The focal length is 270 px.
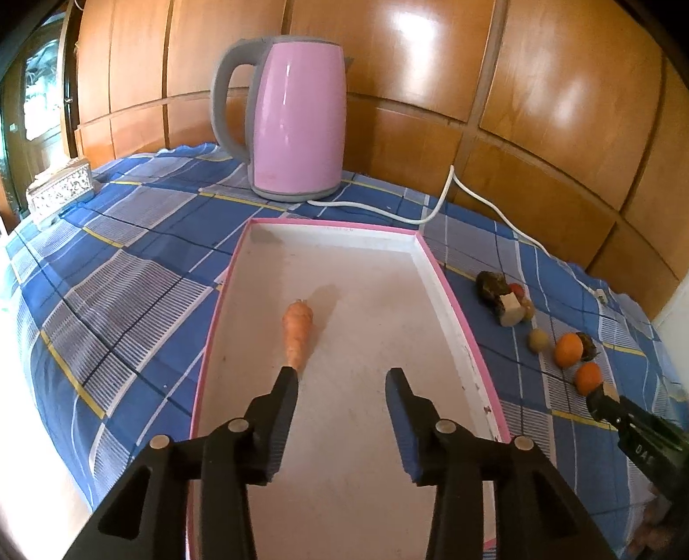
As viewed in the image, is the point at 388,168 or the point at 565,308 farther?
the point at 388,168

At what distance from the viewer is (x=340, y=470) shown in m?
0.13

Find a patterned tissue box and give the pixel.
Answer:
(61, 190)

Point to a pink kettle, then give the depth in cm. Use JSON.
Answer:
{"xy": [294, 124], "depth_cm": 29.8}

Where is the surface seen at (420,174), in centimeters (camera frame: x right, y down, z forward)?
(14.3, -20.1, 47.0)

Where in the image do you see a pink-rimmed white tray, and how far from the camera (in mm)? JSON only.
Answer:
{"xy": [452, 300], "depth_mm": 218}

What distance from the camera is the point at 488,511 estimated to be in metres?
0.11

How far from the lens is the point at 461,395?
0.18m

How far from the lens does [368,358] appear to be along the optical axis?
0.635 feet

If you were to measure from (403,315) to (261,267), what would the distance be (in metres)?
0.14

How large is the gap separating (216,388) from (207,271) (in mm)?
131

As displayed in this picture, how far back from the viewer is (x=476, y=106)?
0.36 m

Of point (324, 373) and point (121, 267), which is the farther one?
point (121, 267)

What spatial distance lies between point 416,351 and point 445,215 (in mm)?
295

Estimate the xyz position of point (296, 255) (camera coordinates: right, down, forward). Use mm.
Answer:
(-48, -25, 269)

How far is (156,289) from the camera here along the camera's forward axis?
0.704ft

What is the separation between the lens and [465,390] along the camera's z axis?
0.18 meters

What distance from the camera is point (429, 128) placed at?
41.4 centimetres

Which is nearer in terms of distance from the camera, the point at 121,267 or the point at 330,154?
the point at 121,267

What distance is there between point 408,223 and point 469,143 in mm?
218
